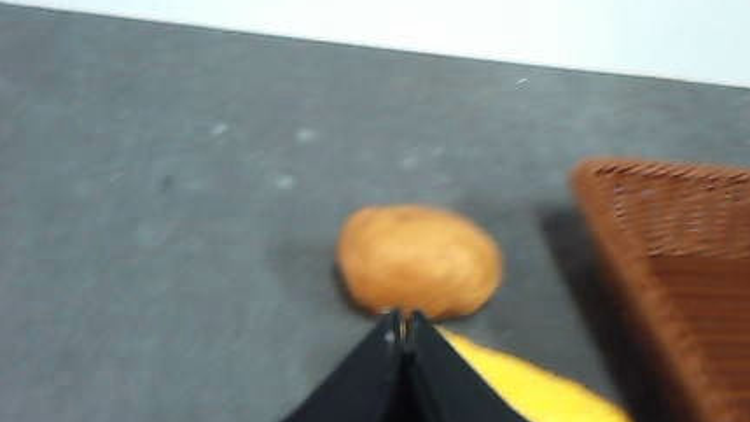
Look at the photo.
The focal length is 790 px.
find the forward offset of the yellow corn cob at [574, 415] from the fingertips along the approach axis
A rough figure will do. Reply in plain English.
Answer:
Still 182 millimetres.
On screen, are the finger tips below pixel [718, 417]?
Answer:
No.
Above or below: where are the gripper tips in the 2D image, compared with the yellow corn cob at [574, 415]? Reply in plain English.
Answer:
The gripper tips appear above the yellow corn cob at [574, 415] in the 2D image.
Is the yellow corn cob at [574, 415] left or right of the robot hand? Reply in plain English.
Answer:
That's right.
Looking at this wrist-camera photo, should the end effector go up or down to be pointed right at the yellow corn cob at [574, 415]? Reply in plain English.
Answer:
The gripper should go down.
